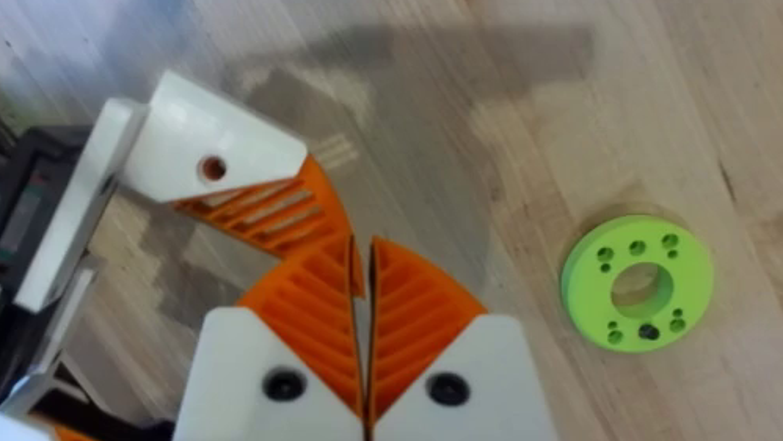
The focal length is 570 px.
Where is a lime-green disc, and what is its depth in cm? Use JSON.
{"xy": [634, 320], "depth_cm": 35.9}
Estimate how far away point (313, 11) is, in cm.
33.3
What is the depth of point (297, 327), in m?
0.139
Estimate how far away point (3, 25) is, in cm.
34.6
